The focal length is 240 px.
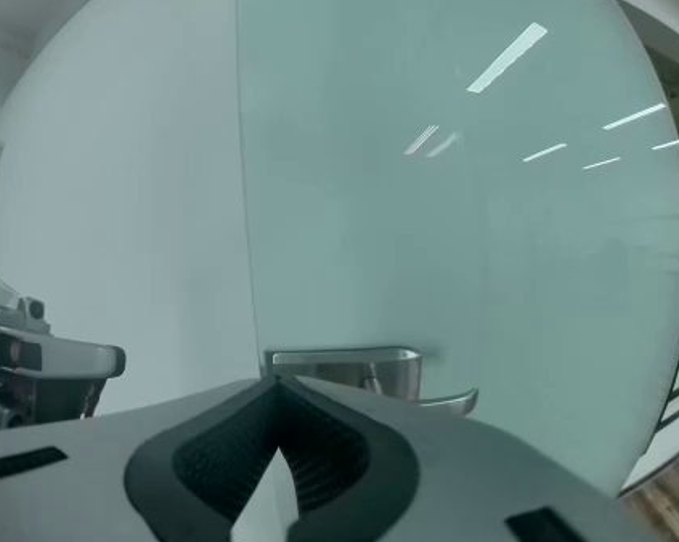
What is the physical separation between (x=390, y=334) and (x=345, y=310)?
59 millimetres

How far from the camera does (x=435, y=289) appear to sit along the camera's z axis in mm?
279

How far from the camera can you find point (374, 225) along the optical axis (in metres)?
0.265

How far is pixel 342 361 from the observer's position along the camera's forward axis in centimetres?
26.4

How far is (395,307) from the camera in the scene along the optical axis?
0.274m

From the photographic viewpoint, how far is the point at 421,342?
282 mm

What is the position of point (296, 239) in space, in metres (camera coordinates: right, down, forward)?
(-0.046, -0.034, 0.259)

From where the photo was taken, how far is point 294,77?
0.256 metres

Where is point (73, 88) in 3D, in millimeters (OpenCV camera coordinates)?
(-645, -473, 275)

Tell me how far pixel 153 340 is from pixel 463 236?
0.490 meters

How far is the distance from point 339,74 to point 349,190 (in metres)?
0.158

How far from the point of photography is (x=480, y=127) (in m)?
0.269

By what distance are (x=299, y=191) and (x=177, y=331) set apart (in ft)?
0.985

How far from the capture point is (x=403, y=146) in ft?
0.870

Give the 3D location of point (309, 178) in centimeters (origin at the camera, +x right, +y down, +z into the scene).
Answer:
(-3.1, -10.3, 25.9)

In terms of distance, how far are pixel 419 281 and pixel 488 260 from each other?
0.305 feet

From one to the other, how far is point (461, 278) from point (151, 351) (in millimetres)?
488

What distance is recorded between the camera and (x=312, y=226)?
25.9 centimetres
